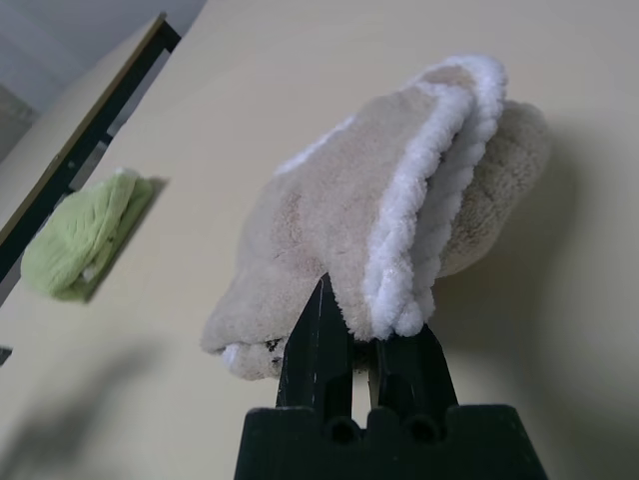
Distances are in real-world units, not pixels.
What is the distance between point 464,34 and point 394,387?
0.817 ft

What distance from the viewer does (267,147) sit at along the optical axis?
339 mm

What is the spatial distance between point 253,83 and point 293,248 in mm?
363

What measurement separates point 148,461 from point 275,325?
178 millimetres

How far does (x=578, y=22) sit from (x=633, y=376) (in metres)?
0.18

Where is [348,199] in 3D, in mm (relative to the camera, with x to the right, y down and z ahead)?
(10, -11, 108)

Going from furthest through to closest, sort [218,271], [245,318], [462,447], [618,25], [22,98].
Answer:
[22,98] > [218,271] > [618,25] > [245,318] > [462,447]

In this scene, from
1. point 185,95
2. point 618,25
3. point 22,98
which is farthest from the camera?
point 22,98

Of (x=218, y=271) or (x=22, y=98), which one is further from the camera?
(x=22, y=98)

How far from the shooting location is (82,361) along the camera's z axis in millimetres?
356

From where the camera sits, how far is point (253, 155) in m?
0.35

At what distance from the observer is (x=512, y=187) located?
11.8cm

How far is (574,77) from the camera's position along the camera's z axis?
7.25 inches

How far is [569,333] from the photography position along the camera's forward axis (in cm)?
13.5

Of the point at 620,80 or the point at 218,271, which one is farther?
the point at 218,271

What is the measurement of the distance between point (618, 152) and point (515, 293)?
0.231 ft

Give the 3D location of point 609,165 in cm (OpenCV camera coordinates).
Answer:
(11.8, -3.0, 15.4)

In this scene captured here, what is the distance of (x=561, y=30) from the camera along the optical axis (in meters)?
0.20

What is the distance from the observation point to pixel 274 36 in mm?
473

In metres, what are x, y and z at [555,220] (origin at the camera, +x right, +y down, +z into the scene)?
(0.098, -0.008, 0.157)

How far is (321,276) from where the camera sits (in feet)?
0.35

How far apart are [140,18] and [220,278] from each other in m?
1.80
